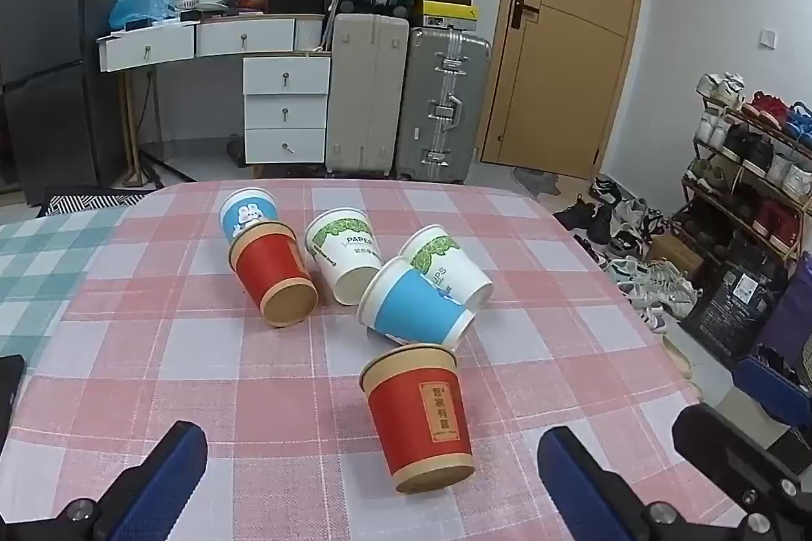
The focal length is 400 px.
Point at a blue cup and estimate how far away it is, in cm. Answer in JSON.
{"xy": [401, 304], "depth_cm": 33.5}
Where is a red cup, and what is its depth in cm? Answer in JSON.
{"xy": [412, 385], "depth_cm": 25.5}
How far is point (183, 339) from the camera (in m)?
0.352
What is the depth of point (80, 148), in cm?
145.1
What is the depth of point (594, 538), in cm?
7.1
